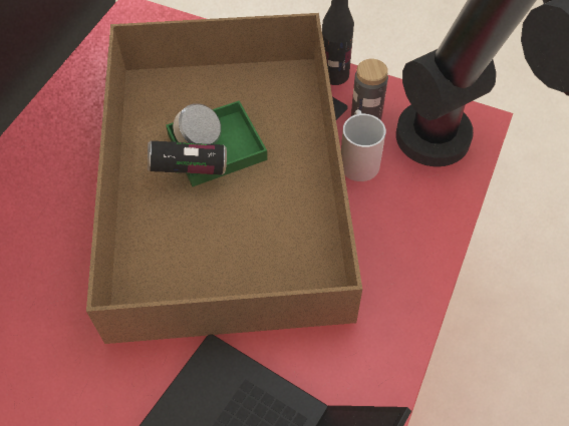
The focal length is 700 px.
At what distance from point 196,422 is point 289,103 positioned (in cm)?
64.3

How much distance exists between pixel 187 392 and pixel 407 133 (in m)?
0.609

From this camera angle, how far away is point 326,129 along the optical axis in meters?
1.309

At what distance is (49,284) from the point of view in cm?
117.4

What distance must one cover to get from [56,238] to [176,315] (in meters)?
0.309

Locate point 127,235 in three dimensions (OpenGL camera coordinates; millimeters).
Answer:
(-270, -38, -1220)

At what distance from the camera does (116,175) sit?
126.8cm

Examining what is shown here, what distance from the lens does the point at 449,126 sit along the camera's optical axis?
1245 millimetres

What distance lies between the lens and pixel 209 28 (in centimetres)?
135.9

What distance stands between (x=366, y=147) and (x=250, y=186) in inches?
8.90

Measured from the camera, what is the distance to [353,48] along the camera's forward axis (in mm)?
2356

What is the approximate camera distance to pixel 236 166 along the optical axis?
1.282 meters

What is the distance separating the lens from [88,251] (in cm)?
120.7

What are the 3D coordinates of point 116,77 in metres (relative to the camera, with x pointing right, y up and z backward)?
(-0.317, 0.257, -1.332)

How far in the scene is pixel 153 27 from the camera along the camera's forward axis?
1346mm

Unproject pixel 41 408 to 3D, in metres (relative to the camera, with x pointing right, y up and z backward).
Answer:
(-0.362, -0.292, -1.061)

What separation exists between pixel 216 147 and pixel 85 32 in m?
0.545

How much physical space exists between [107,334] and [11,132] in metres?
0.499
